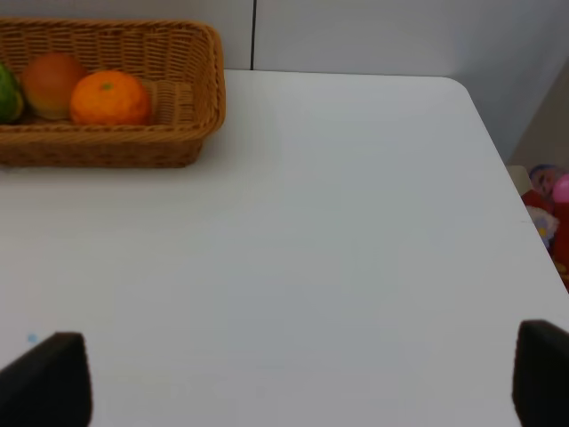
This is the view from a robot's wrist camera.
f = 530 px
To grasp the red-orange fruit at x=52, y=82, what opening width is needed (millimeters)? 55 millimeters
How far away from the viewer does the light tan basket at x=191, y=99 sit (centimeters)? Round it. 60 centimeters
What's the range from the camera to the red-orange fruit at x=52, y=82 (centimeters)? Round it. 52 centimeters
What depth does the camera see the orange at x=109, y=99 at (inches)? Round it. 20 inches
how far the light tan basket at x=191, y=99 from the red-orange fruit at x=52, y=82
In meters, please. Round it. 0.14 meters
